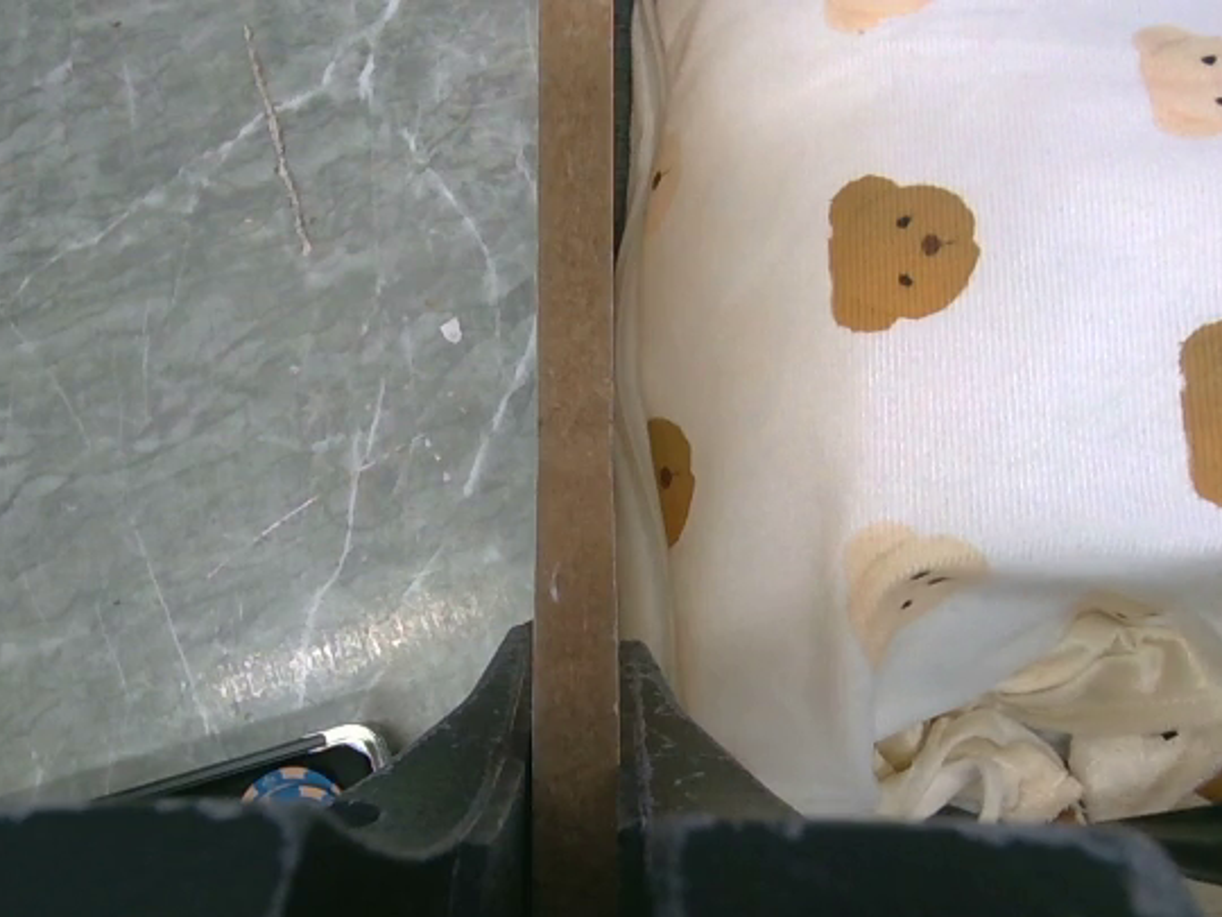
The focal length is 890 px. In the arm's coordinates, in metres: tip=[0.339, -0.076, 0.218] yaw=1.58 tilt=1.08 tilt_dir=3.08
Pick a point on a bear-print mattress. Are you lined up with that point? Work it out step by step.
Bear-print mattress: pixel (987, 277)
Spot straight below the gripper: (595, 654)
Offset right in the image ≈ 0.086 m
Offset up in the image ≈ 0.085 m
Image right, in the arm's axes = (cos(yaw), sin(yaw)) = (cos(1.58), sin(1.58)) = (-0.009, 1.000)
Image up, in the arm's axes = (-sin(yaw), cos(yaw)) = (-1.000, -0.009)
Move = offset right × image right + offset up × image up = 0.086 × (-0.009, 1.000) + 0.085 × (-1.000, -0.009) = (-0.086, 0.085) m
New position = tip + move = (0.339, -0.076) + (-0.086, 0.085) = (0.253, 0.009) m
Length of the move = √((-0.086)² + 0.085²) = 0.121 m
Lined up (within 0.02 m)? 0.121 ≥ 0.02, so no
